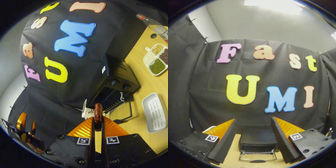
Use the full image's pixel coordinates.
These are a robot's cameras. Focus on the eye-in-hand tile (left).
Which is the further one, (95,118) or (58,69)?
(58,69)

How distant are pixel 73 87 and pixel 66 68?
0.252 metres

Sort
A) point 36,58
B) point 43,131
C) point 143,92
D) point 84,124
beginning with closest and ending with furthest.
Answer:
point 84,124 → point 143,92 → point 36,58 → point 43,131

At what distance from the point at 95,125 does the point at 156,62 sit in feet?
1.126

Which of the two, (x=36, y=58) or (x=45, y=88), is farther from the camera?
(x=45, y=88)

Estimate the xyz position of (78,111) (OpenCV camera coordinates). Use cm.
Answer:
(-8.8, 46.9, 106.6)

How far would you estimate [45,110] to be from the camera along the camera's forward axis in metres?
1.048

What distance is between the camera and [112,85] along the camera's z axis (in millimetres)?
282

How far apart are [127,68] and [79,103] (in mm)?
846

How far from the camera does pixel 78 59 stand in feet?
1.884

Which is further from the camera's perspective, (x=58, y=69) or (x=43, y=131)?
(x=43, y=131)

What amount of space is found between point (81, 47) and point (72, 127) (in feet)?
4.108

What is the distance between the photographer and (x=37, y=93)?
97.0 centimetres

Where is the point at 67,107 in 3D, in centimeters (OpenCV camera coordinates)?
(-27.6, 40.7, 110.3)

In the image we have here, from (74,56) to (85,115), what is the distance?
0.587 metres

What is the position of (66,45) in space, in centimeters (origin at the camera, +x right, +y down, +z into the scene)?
(-15.2, -34.6, 50.4)

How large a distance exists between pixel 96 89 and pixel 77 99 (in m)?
0.670

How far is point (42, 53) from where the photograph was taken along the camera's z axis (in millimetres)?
595

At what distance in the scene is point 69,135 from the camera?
0.239ft

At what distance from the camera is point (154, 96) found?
0.165 m

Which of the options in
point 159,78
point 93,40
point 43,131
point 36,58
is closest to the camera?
point 159,78

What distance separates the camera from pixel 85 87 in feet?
2.568

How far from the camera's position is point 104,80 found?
29.1 cm
